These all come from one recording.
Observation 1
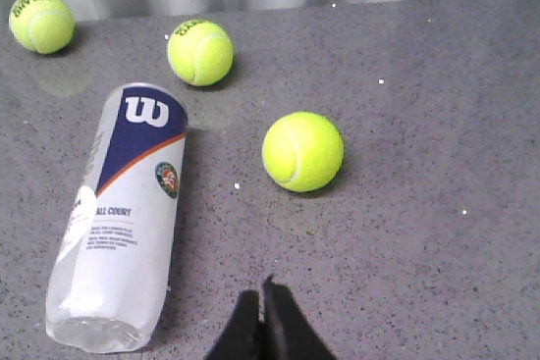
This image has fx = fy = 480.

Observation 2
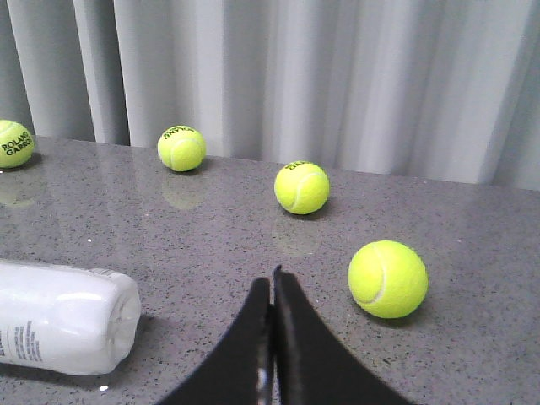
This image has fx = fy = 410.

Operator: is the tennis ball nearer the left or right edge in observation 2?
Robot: right
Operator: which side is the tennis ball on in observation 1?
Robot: left
